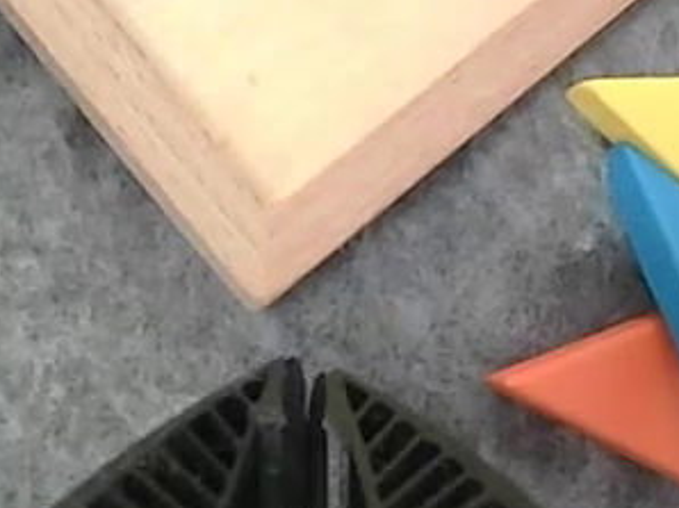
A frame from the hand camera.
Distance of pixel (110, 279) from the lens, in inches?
approx. 5.9 inches
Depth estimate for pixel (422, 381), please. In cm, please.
approx. 16.0 centimeters
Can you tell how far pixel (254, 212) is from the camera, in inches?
approx. 5.8 inches
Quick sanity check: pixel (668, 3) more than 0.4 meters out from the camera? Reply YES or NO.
NO
